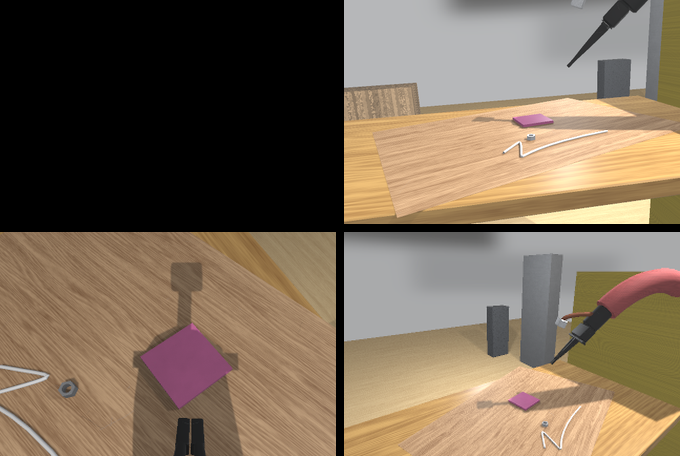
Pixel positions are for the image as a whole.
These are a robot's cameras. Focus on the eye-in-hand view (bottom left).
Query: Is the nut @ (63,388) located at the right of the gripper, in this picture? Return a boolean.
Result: false
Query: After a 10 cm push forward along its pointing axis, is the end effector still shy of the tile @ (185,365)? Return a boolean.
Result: true
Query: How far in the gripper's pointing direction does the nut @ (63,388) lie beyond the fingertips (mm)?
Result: 131
